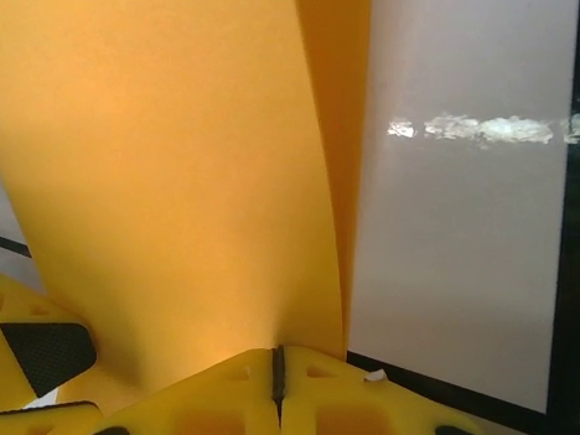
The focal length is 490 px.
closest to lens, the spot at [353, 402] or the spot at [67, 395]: the spot at [353, 402]
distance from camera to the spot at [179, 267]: 0.11 m
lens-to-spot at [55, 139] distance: 0.12 m
